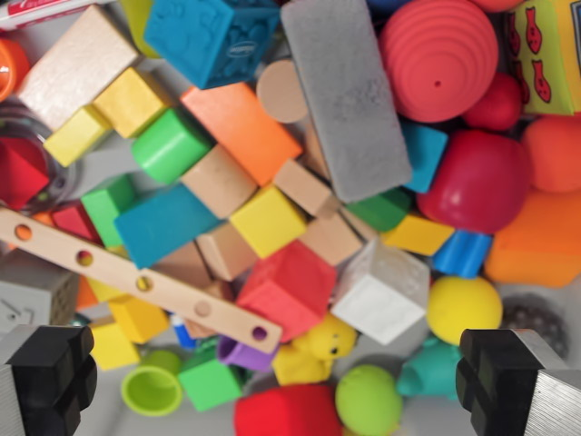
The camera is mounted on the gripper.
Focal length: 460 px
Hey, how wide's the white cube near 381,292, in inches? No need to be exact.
3
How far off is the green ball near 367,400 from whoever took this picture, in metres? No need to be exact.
0.41
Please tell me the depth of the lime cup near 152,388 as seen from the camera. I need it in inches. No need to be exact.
18
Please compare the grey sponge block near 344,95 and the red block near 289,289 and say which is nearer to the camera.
grey sponge block
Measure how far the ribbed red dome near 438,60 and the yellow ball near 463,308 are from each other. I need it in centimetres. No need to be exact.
20
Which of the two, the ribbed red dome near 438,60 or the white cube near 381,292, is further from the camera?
white cube
